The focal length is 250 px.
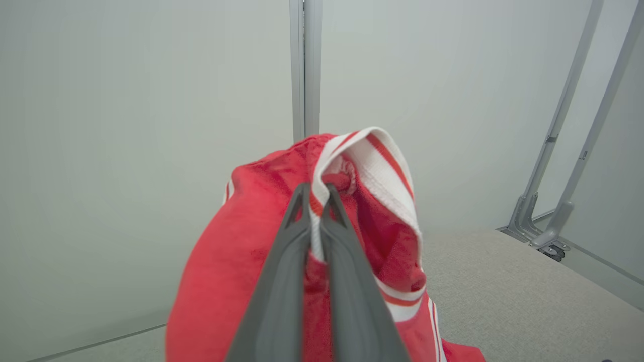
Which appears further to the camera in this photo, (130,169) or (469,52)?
(469,52)

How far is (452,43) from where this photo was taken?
534 millimetres

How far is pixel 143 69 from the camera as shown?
34.2 cm

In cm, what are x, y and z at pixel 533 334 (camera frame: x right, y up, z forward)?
(32.7, -24.5, 35.9)

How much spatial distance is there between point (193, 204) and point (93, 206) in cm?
14.5

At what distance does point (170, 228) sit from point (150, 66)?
10.65 inches

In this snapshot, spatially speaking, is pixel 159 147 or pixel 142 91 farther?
pixel 159 147

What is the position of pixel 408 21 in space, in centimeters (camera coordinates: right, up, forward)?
(17.2, 30.2, 47.6)

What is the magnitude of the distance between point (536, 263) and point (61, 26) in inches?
35.00

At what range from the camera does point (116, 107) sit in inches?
13.53

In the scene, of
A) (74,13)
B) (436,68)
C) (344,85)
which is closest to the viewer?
(74,13)

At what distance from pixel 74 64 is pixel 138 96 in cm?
8.0

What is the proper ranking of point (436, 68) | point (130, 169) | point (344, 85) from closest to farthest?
point (130, 169), point (344, 85), point (436, 68)

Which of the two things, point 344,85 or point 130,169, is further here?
point 344,85

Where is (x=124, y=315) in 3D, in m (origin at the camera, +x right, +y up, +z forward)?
(-0.379, -0.271, 0.460)

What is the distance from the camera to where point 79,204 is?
1.198 feet

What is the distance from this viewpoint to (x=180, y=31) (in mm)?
345

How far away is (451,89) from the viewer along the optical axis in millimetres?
586

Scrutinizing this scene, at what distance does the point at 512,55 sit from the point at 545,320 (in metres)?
0.608

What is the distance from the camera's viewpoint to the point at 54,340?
1.334 feet

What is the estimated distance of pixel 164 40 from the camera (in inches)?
13.38

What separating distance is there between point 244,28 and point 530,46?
72.3 cm

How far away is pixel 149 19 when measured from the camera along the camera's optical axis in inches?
12.78
